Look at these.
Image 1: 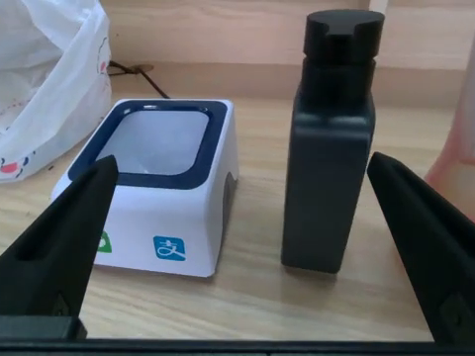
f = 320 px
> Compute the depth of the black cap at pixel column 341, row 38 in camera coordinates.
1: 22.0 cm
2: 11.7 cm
2
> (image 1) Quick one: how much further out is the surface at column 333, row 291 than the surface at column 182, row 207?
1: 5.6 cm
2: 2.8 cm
2
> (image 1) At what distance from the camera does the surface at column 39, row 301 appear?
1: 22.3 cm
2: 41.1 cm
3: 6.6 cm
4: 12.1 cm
3
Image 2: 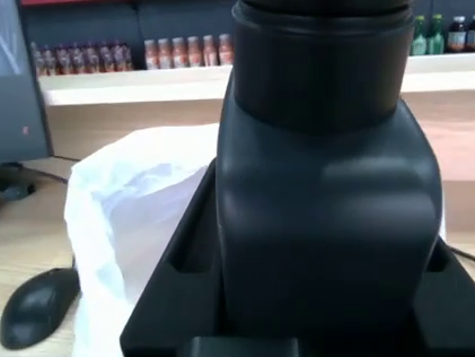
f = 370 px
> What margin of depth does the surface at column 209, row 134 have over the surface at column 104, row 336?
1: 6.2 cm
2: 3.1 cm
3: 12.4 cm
3
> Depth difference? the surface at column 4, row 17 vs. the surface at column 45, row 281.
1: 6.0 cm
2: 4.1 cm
1
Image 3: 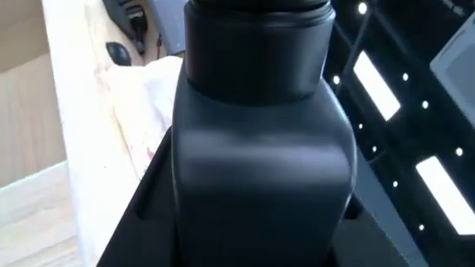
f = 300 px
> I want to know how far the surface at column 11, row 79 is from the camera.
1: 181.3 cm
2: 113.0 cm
2
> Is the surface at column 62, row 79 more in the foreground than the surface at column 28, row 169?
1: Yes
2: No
1
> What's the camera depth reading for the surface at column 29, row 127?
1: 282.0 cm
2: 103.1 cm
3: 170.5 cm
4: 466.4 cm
2
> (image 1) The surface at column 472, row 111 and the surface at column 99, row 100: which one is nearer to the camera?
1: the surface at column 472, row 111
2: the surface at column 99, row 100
1
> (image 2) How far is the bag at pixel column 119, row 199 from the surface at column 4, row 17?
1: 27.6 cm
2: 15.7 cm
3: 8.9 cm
1
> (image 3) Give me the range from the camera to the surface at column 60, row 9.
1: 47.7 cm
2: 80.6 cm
1
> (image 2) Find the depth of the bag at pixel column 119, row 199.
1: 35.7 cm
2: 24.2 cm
1
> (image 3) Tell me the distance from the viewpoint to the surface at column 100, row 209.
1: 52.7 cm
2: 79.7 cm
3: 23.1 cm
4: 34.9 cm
4
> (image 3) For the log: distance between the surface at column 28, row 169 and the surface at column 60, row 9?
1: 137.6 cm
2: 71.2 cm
2
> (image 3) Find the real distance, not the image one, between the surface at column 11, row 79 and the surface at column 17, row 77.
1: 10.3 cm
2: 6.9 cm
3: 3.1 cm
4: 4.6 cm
3
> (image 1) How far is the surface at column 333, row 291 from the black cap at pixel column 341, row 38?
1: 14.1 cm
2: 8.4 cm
1
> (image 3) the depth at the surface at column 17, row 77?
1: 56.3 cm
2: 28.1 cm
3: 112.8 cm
3
